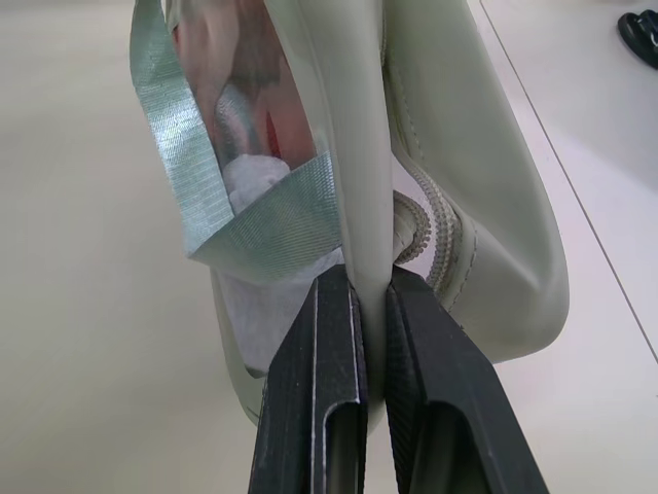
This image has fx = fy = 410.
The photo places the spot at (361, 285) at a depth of 7.7 cm.
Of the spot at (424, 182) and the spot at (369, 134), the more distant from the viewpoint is the spot at (424, 182).
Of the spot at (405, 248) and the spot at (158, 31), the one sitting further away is the spot at (158, 31).
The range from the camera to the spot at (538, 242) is 9.6 cm.
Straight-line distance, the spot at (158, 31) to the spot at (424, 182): 14.1 cm.
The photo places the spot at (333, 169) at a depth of 8.2 cm.
